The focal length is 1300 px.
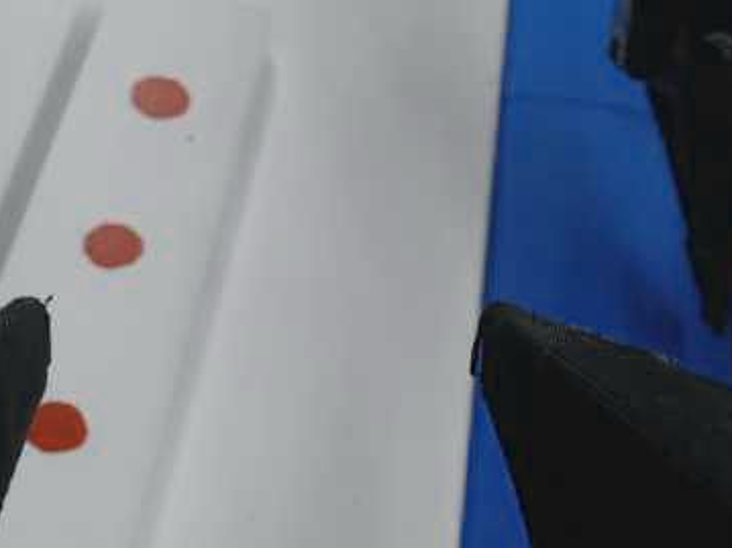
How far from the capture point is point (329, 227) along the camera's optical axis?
0.411 m

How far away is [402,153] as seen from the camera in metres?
0.433

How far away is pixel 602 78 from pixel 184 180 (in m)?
0.168

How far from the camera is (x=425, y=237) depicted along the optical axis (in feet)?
1.358

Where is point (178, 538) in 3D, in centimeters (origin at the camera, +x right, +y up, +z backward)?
(-5.0, -7.0, -34.1)

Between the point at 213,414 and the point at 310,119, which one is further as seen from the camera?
the point at 310,119

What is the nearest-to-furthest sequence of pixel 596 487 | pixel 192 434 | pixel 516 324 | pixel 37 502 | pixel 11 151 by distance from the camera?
pixel 596 487, pixel 516 324, pixel 37 502, pixel 192 434, pixel 11 151

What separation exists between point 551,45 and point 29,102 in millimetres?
189

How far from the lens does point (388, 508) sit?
0.356 m

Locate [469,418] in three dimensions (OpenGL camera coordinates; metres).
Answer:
(0.030, -0.042, -0.379)

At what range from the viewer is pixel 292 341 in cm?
38.3

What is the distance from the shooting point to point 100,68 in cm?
41.1

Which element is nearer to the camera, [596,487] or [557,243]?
[596,487]

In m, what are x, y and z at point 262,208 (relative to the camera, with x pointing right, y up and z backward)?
(-0.033, 0.021, -0.410)

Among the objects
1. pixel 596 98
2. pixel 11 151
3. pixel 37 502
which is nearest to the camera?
pixel 37 502

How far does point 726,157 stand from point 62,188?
0.189 m

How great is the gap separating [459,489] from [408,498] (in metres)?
0.015

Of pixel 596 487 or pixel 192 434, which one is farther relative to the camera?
pixel 192 434

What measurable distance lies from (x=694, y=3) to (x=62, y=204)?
0.610 feet

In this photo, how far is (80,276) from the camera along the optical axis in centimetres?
36.3

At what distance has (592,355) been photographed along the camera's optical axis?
0.138 metres

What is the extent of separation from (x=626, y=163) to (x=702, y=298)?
0.267 ft

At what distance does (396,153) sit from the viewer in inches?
17.05
